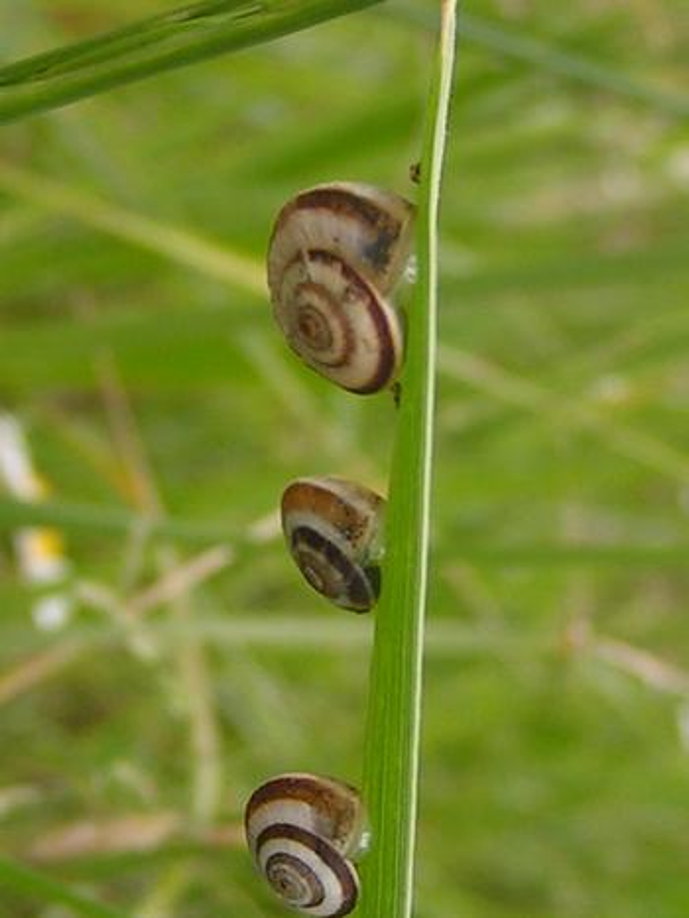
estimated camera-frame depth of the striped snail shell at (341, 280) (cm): 19
